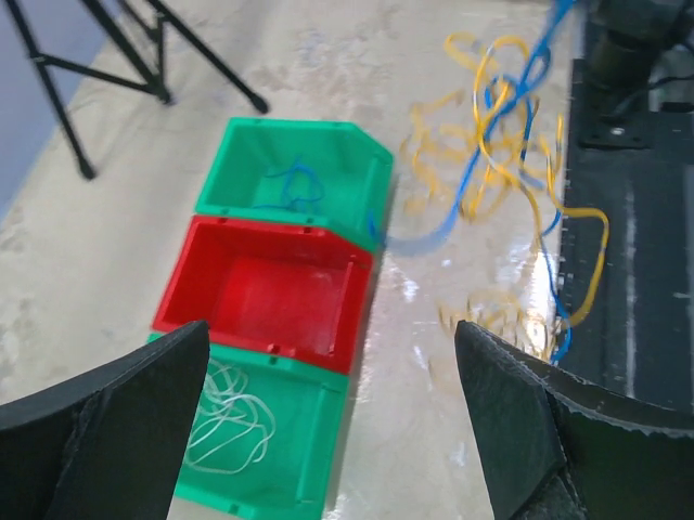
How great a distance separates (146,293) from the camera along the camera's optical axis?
48.5 centimetres

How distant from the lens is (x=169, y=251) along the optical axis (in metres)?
0.502

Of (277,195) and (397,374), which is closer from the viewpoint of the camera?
(397,374)

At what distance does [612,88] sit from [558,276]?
22.7cm

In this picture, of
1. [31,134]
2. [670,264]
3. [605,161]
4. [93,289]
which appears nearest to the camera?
[670,264]

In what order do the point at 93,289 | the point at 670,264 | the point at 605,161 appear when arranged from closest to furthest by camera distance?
the point at 670,264
the point at 605,161
the point at 93,289

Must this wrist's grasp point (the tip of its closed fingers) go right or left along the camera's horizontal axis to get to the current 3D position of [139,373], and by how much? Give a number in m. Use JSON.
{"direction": "left", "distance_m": 0.043}

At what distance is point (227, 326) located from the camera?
17.68 inches

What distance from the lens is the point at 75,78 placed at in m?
0.657

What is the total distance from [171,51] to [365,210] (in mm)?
451

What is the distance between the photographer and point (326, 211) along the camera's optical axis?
19.01 inches

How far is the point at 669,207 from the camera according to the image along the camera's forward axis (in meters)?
0.413

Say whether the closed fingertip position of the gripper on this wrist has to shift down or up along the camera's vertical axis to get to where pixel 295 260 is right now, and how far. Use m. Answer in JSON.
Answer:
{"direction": "up", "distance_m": 0.028}

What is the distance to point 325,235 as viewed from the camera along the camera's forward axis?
1.276 feet

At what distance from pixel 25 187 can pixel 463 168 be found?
0.592m

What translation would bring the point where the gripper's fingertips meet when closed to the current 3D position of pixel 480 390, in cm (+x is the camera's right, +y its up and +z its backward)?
(4.5, -1.3, 2.5)

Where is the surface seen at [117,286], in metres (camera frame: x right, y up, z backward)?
(-0.279, -0.027, -0.496)

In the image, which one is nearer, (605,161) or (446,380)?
(446,380)

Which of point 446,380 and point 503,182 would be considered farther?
point 503,182

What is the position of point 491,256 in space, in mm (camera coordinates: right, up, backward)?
(142, 7, -433)

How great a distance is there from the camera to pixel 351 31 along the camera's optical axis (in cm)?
58.9

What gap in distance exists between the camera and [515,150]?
0.476m

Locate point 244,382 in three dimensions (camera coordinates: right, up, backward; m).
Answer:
(-0.109, -0.119, -0.421)

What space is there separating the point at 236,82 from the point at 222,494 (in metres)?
0.448

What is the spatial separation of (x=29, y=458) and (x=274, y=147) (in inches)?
17.59

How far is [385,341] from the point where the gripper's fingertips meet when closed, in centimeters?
27.9

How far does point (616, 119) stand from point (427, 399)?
36.3 centimetres
